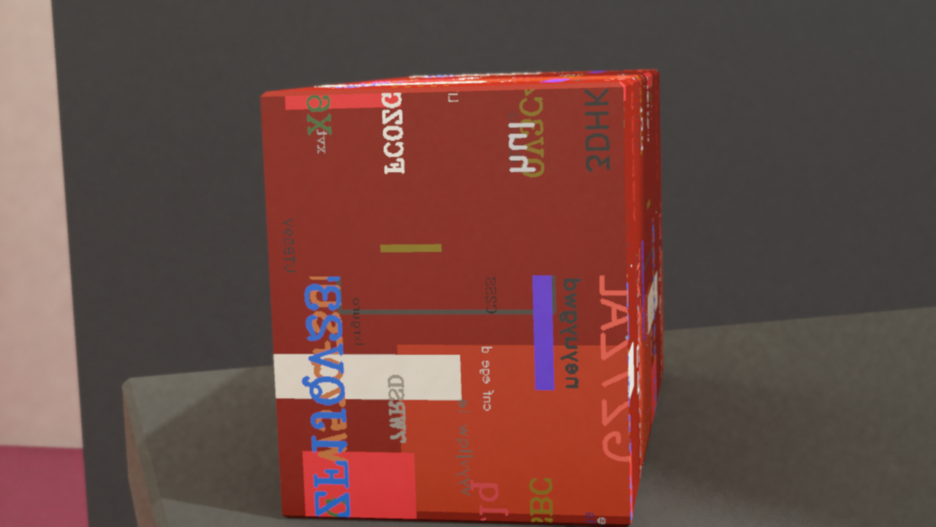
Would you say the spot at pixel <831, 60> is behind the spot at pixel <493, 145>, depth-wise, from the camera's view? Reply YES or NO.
YES
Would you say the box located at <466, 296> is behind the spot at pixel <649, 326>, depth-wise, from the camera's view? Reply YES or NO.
NO
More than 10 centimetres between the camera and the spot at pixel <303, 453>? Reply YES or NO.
YES
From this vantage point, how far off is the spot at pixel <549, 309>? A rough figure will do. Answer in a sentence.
The camera is separated from the spot at pixel <549, 309> by 26 centimetres.
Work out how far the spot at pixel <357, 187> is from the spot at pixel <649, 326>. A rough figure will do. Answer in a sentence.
The segment joining the spot at pixel <357, 187> and the spot at pixel <649, 326> has a length of 9 centimetres.
